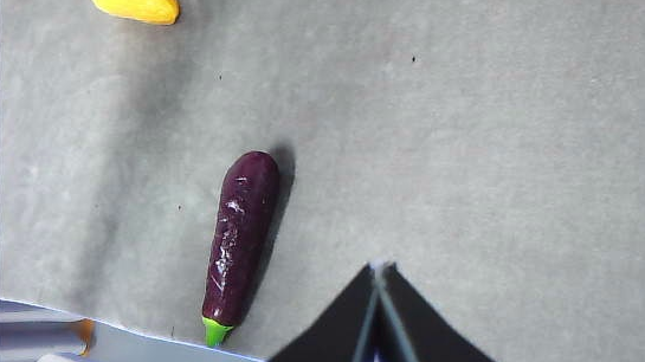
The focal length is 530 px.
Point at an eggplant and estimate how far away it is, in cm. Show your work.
Location: (251, 180)
Opposite edges: (223, 338), (257, 151)
Size in the image = √((257 − 223)² + (338 − 151)²) = 190 px
Real size ≈ 16.2 cm
Depth = focal length × real size ÷ size in the image = 530 × 16.2 ÷ 190 = 45.2 cm
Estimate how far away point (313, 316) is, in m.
0.429
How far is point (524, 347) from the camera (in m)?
0.348
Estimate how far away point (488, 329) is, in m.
0.361
